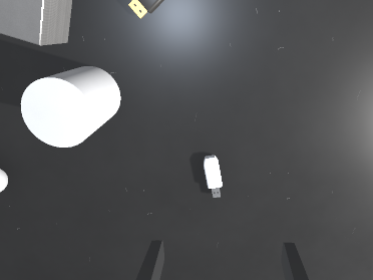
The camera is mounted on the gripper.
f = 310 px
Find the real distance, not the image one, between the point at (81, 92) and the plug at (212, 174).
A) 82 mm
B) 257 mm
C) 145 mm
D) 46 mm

C

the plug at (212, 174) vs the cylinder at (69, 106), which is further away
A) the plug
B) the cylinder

A

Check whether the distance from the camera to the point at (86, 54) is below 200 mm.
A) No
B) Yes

A

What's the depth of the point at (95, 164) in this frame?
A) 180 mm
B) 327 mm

B

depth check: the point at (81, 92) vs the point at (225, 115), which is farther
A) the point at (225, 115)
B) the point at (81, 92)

A

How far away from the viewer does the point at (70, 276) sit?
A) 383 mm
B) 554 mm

A

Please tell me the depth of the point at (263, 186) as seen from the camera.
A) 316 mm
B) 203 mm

A

